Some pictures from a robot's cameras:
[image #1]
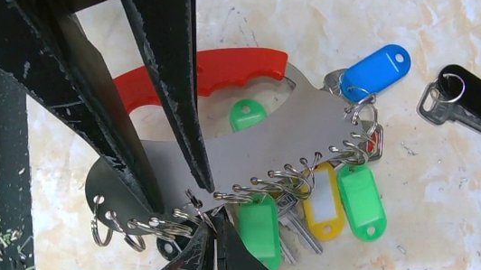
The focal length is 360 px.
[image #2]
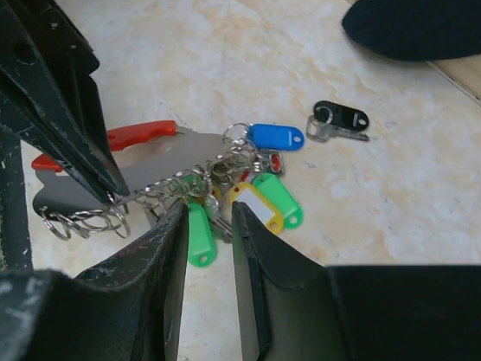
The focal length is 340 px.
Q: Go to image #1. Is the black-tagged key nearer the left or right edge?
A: right
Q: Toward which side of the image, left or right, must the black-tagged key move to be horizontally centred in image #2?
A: left
